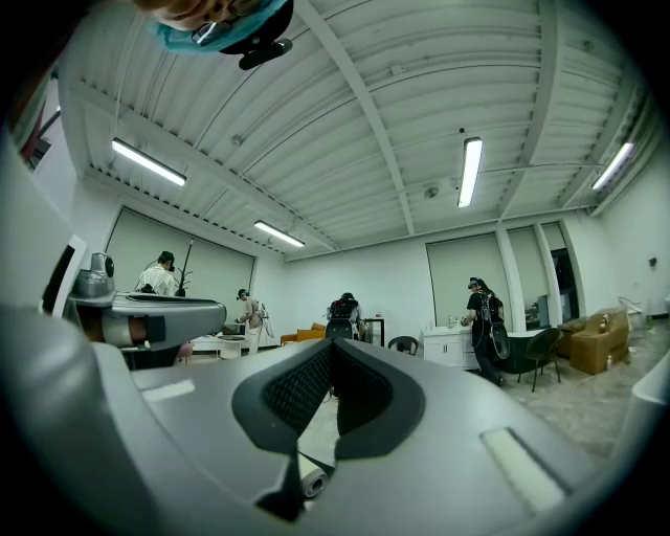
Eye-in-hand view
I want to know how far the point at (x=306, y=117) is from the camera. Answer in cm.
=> Roughly 127.3 centimeters.
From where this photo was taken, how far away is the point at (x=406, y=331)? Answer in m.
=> Roughly 2.952 meters.
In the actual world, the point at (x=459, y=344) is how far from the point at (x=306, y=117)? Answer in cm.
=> Roughly 374.5 centimeters.
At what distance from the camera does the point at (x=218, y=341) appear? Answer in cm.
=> Roughly 283.0 centimeters.
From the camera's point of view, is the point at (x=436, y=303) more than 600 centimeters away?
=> Nope.
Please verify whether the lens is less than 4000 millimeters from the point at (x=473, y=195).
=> Yep.
